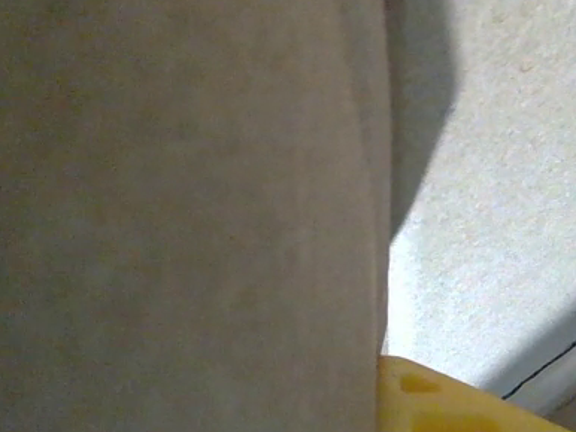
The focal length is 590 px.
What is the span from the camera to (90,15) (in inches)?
1.76

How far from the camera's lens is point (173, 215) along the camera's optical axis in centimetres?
4.9

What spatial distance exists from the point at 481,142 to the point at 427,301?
0.047m

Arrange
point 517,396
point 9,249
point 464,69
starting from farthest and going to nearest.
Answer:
point 517,396 > point 464,69 > point 9,249

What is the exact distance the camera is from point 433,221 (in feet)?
0.386

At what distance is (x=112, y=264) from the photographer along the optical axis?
0.047 meters

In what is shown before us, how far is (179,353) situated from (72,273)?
1.1 cm

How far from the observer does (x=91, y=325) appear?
4.6 centimetres

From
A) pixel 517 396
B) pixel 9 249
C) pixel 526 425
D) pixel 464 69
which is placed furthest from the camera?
pixel 517 396

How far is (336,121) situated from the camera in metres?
0.062

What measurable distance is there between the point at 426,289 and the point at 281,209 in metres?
0.088

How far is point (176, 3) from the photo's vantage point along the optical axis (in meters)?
0.047

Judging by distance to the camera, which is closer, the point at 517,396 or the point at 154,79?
the point at 154,79

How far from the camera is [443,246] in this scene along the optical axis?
4.94 inches

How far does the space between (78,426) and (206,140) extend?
0.024 meters

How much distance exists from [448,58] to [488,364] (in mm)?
134

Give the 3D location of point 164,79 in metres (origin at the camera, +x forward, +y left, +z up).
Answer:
(0.047, 0.010, 0.011)

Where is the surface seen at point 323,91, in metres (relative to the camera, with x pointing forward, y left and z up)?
(0.059, -0.004, 0.013)

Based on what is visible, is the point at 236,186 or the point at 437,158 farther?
the point at 437,158

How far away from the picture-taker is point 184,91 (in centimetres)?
4.8

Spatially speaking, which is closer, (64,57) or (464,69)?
(64,57)

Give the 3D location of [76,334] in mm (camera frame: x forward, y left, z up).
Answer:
(46, 15, -9)

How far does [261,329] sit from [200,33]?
0.087 ft
